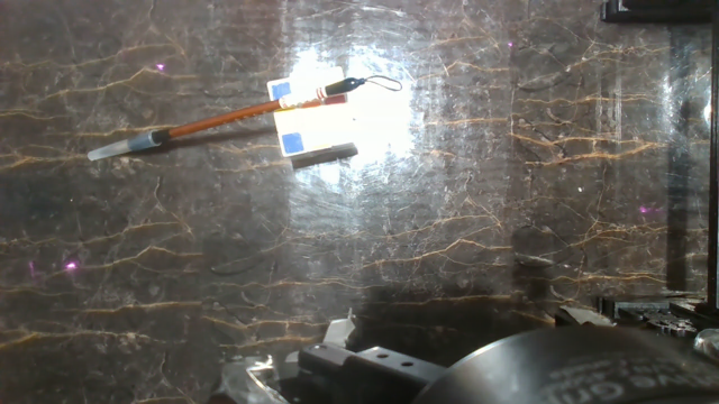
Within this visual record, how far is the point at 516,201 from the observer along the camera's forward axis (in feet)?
1.39

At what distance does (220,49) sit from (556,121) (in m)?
0.28

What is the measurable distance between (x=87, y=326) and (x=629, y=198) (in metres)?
0.47

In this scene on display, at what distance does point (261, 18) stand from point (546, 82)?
241mm

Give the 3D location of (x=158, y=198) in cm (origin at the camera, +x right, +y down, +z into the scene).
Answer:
(-17.3, -0.6, 42.5)

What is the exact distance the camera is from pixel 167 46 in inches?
16.57

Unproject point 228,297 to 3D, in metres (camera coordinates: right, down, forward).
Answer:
(-0.116, 0.078, 0.427)

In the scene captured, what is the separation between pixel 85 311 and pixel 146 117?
6.72 inches

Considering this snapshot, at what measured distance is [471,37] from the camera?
0.42 metres

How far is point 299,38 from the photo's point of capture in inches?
16.55

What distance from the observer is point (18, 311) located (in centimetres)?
42.9

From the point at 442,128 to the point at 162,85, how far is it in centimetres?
23.4

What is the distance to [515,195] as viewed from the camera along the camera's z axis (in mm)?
423

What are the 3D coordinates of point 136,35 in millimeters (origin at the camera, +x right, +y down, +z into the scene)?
(-190, -140, 421)

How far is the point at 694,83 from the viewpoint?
1.375 feet

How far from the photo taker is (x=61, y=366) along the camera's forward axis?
0.43 meters

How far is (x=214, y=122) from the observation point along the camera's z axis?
0.38 metres

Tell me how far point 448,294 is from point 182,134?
0.815 feet
